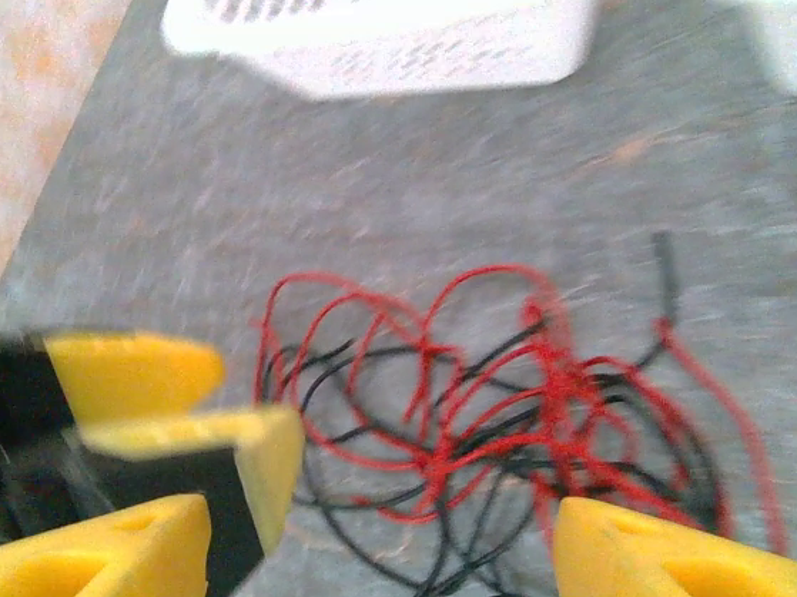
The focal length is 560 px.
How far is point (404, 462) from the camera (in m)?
0.291
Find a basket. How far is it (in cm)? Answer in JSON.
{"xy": [337, 37], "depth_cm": 26.3}
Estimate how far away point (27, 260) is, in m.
0.528
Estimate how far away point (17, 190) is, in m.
0.608
